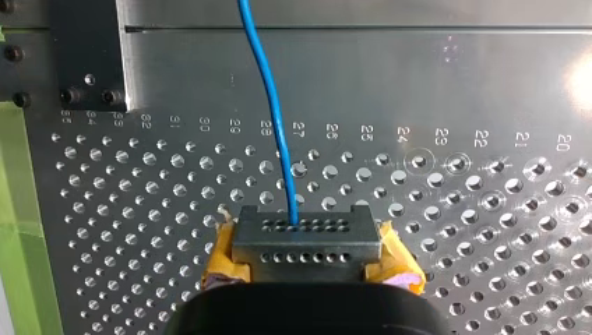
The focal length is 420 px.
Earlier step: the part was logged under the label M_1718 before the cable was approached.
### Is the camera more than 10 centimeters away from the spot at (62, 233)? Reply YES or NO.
YES

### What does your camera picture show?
It shows a blue cable reaching a dark block with holes, in front of a numbered metal surface covered in holes.

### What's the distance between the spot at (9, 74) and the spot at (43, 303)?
roughly 17.9 centimeters

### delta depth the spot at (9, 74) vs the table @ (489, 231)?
Something like 4.3 centimeters.

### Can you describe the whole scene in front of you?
A grey metal surface full of rows of holes fills most of the view, with numbers printed along the top of the rows. A blue cable runs down to a dark block with small holes, which has yellow material on both sides. There is a green strip at the left edge and a black piece with bolts at the upper left.

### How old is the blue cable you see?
I can't tell the cable's age from the photo.

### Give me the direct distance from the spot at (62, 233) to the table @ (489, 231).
Roughly 29.2 centimeters in a straight line.

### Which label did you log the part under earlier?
The part was logged under the label M_1718.

